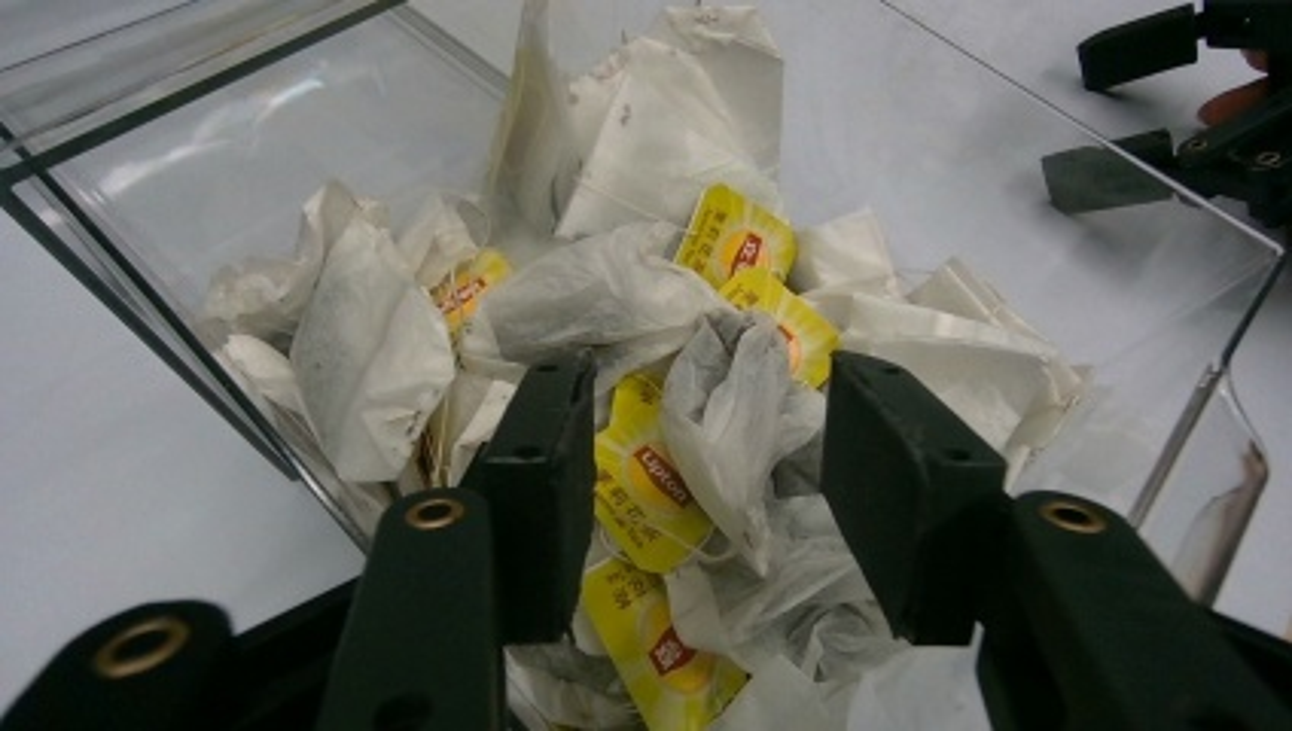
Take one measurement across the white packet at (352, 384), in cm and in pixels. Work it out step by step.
Actual size: about 4.0 cm
Opposite edges: (320, 443), (411, 278)
Size in pixels = sqrt((411 - 320)^2 + (443 - 278)^2) = 188 px
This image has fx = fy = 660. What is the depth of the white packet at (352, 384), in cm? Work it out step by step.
Depth = focal length * actual size / size in pixels = 660 * 4.0 / 188 = 14.0 cm
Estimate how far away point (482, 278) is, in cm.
15.4
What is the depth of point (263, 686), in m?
0.061
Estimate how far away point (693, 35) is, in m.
0.161
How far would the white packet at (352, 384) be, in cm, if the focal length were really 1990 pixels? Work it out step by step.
Depth = focal length * actual size / size in pixels = 1990 * 4.0 / 188 = 42.3 cm
